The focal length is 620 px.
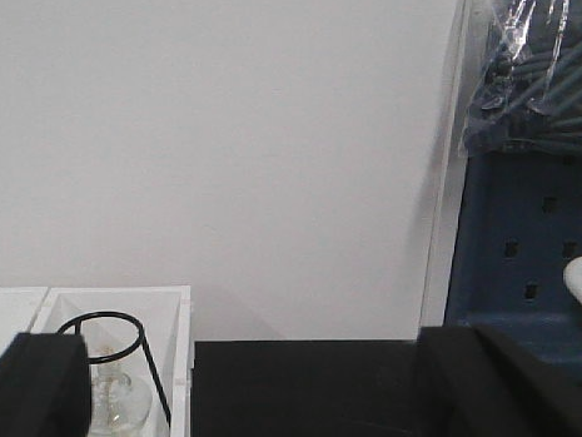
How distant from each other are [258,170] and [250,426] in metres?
0.281

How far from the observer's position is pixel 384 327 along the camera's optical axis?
2.679ft

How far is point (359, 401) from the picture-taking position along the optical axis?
705 millimetres

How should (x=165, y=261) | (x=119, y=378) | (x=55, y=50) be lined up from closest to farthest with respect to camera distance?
(x=119, y=378), (x=55, y=50), (x=165, y=261)

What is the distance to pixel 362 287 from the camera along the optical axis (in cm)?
79.0

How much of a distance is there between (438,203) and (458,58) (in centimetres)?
16.9

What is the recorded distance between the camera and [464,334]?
0.108 m

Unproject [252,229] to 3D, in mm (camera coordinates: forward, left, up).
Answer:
(743, 46, -14)

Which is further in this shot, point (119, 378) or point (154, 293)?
point (154, 293)

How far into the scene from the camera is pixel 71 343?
0.333 ft

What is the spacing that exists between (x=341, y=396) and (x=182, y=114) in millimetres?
365

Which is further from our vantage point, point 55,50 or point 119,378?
point 55,50

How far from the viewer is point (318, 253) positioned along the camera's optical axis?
765mm

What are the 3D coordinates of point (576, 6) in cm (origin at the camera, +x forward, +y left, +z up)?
(62.0, -27.6, 20.6)

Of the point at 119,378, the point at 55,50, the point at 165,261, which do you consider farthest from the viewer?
the point at 165,261

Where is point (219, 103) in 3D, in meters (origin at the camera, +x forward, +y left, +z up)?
(0.682, 0.079, 0.128)

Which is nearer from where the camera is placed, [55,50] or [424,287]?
[55,50]

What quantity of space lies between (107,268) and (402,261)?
1.194 feet

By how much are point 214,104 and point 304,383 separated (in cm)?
33.8

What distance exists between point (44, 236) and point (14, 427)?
0.685 meters

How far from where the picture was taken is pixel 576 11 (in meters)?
0.620

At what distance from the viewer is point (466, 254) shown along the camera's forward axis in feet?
2.479

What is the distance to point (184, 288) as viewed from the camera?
2.272 ft
